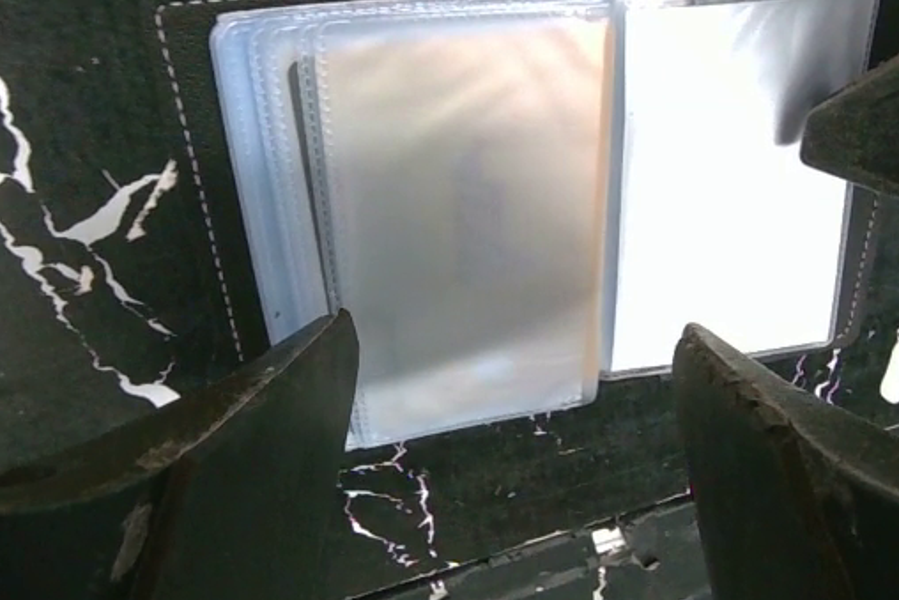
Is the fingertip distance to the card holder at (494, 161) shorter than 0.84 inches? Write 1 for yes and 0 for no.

0

